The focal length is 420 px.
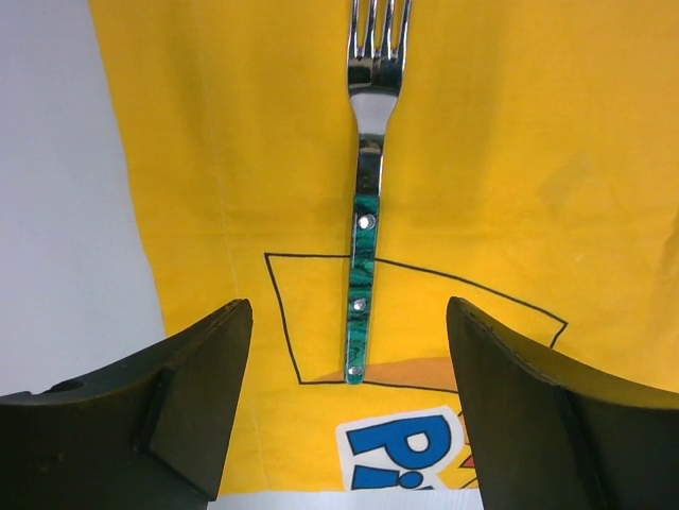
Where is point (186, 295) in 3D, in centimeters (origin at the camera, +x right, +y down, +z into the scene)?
(-8.5, 2.1, 22.0)

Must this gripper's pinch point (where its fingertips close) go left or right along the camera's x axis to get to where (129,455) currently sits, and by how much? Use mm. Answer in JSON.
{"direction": "left", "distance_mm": 37}

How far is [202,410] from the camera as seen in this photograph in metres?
0.101

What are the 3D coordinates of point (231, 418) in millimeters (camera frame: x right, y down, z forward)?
(-35, 50, 126)

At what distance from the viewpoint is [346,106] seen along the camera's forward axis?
7.08 inches

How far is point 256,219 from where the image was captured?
0.661ft

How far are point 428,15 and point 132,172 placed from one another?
147 mm

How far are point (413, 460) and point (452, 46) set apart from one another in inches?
9.90

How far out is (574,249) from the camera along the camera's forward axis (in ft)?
0.692

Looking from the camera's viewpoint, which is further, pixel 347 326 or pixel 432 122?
pixel 347 326

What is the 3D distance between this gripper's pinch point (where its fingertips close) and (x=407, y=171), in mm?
78

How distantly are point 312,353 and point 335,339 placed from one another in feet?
0.054

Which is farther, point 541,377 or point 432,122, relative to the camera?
point 432,122

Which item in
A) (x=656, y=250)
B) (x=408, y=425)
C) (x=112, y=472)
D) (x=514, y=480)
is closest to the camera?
(x=112, y=472)

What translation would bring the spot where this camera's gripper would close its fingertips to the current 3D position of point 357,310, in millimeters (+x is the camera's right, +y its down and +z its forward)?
(5, 10, 69)

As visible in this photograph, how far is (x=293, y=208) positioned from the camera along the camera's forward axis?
0.654 ft

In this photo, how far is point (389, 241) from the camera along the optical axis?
0.682 ft

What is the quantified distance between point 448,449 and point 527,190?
181 mm

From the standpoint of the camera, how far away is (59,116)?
18.0 cm

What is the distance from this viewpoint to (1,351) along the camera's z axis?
23.7 cm

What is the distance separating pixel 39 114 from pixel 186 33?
0.076 m

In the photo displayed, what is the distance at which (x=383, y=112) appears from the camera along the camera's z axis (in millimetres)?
179

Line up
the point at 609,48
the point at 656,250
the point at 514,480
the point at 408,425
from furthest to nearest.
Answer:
the point at 408,425 > the point at 656,250 > the point at 609,48 > the point at 514,480

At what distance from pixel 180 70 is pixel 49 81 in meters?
0.057

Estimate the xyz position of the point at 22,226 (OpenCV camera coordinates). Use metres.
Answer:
(-0.160, -0.014, 0.203)

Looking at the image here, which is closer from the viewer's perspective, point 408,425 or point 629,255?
point 629,255

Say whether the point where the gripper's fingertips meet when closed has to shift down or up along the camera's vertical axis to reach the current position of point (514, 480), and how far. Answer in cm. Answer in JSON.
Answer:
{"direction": "down", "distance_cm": 2.9}
